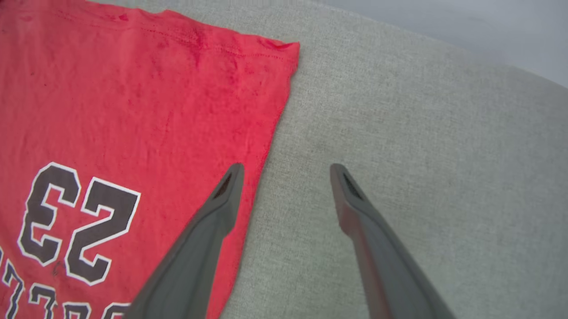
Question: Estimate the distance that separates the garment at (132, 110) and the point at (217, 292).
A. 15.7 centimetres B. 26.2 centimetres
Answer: A

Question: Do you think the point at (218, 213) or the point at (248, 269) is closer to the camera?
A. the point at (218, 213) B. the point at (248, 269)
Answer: A

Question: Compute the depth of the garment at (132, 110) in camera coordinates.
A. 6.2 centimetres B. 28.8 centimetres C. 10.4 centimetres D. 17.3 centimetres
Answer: D

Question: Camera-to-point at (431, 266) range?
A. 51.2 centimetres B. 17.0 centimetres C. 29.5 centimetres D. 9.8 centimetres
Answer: B

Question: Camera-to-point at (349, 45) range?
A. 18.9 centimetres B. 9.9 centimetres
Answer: A

